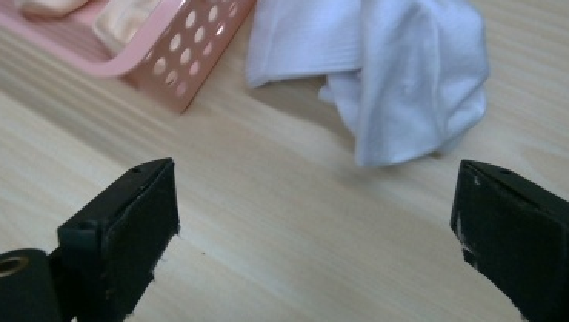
Between the pink plastic basket near (189, 42) and the point at (282, 133), the one that comes first in depth is the pink plastic basket near (189, 42).
The distance from the camera to the crumpled white sock near (397, 62) is 6.5 inches.
From the lens, the point at (320, 316) is about 7.5 inches away.
The camera is separated from the point at (22, 224) by 8.6 inches.
